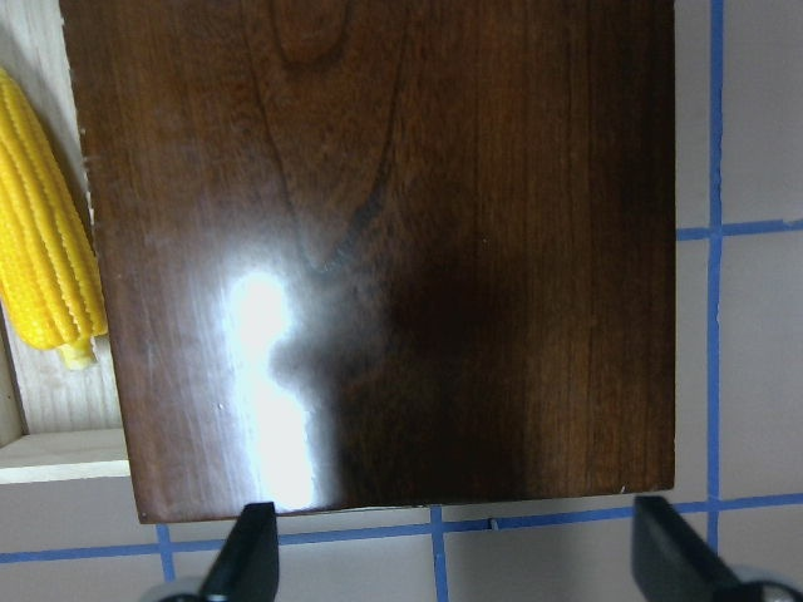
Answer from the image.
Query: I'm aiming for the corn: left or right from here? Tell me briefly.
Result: Should be left.
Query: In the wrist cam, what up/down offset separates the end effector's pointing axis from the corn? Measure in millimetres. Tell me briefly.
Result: Looks like 43 mm up.
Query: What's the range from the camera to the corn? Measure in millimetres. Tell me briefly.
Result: Somewhere near 329 mm.
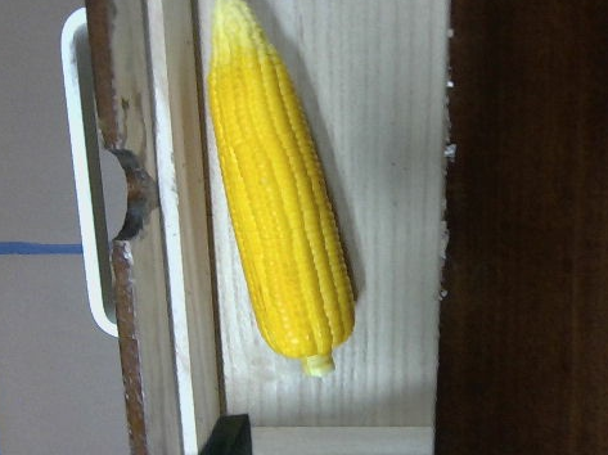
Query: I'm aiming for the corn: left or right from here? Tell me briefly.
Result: Should be left.
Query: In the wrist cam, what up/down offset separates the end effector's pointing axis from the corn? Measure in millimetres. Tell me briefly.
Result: Looks like 39 mm up.
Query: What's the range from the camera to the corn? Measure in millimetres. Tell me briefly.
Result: Somewhere near 282 mm.
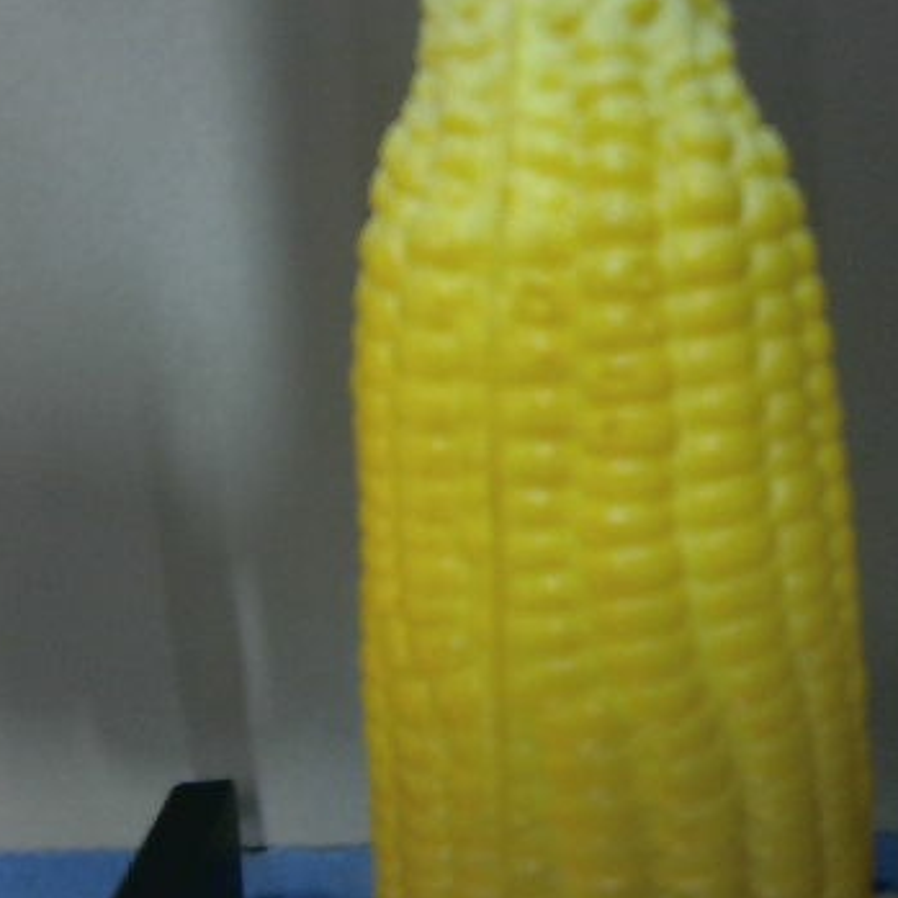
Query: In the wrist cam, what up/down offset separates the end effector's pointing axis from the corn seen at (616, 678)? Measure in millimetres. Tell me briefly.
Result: Looks like 39 mm up.
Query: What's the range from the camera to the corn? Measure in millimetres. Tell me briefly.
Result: Somewhere near 99 mm.
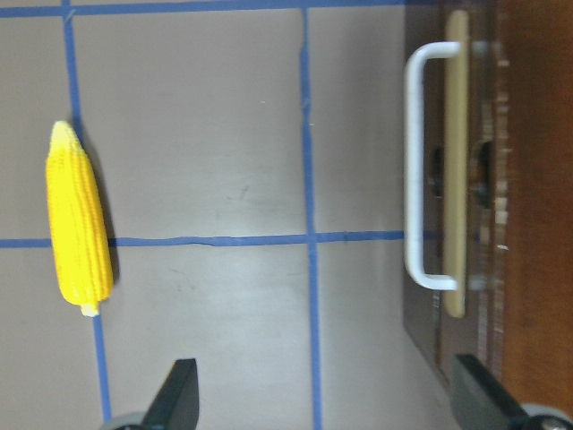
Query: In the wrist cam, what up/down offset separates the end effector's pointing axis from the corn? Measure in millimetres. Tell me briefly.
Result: Looks like 11 mm up.
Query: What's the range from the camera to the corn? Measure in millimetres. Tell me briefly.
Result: Somewhere near 410 mm.
